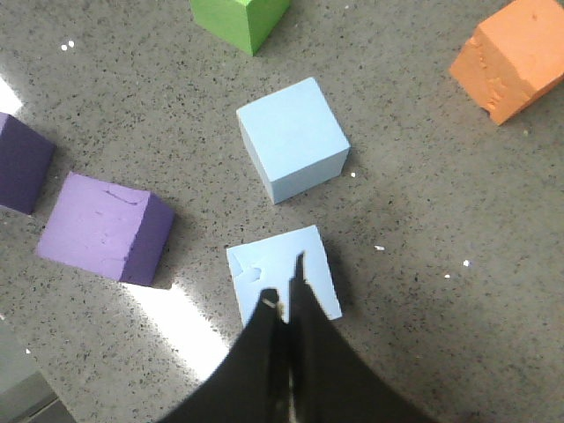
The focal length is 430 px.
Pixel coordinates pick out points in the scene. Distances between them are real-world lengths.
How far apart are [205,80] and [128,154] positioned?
0.089 m

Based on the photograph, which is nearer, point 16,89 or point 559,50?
point 559,50

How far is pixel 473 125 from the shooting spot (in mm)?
356

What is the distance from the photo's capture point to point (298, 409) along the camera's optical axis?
0.307 feet

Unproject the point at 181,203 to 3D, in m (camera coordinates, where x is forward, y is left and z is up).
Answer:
(0.342, 0.077, -0.001)

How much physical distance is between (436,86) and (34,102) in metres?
0.335

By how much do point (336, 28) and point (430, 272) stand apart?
219mm

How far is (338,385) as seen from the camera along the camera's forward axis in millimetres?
70

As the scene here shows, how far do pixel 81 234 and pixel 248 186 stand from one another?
0.415 feet

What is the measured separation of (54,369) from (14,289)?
0.221 ft

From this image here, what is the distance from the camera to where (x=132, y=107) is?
363mm

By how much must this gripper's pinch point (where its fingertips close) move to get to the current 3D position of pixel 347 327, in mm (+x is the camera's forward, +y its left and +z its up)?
(201, -47, -60)

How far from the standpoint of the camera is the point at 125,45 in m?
0.377

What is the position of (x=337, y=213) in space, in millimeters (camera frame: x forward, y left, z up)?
(339, -46, -10)

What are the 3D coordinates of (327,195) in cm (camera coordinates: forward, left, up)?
(34.3, -3.8, 0.5)

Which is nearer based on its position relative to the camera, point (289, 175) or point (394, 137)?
point (289, 175)

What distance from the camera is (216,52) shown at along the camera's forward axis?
1.228ft

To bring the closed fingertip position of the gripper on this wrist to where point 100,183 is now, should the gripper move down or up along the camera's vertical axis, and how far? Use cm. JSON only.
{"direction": "up", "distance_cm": 4.3}

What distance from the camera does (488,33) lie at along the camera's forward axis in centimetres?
30.7

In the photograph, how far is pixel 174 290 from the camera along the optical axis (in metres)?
0.325

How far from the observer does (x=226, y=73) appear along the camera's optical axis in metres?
0.369

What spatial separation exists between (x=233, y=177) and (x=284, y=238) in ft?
0.310

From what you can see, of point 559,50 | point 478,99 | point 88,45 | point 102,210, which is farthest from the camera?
point 88,45

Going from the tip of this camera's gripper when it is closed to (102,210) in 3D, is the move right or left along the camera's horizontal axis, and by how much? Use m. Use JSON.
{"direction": "left", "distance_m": 0.116}

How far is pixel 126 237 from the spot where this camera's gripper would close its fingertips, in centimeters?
18.7

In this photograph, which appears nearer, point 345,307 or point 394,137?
point 345,307

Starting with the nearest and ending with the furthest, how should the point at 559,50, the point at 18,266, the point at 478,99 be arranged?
the point at 559,50 < the point at 18,266 < the point at 478,99
